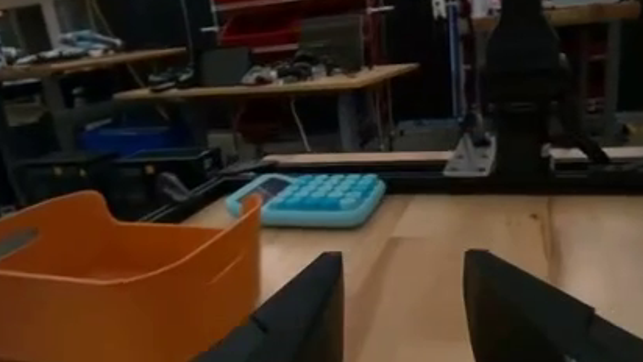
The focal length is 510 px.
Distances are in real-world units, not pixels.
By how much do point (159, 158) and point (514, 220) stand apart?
2.151m

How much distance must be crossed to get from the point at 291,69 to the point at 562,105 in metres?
2.237

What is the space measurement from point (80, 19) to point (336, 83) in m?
3.378

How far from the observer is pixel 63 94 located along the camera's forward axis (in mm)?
3243

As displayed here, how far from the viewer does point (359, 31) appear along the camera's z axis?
3.106m

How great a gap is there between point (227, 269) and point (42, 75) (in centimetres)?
326.0

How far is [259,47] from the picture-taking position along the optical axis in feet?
11.427

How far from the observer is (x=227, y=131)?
3.698 metres

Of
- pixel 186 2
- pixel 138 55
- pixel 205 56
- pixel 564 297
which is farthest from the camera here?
pixel 186 2

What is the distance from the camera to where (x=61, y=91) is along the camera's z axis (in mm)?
3223

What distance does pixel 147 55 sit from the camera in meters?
3.502

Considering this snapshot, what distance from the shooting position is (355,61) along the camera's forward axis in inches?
121.57

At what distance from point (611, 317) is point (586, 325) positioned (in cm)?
28.3

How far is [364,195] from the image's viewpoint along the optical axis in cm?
52.0

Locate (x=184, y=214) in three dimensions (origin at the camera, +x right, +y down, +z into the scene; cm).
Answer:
(-15.4, 3.8, 58.3)

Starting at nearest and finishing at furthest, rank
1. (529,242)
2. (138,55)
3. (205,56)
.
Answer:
(529,242) → (205,56) → (138,55)

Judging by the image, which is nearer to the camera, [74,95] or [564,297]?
[564,297]

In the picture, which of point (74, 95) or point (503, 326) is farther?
point (74, 95)

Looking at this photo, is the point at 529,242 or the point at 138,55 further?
the point at 138,55

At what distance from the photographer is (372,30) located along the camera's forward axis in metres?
3.272

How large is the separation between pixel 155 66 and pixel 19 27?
2004 millimetres

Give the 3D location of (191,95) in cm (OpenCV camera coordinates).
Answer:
(-70.6, -46.4, 280.5)

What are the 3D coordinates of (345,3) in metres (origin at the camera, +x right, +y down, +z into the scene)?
(0.165, -1.176, 3.360)
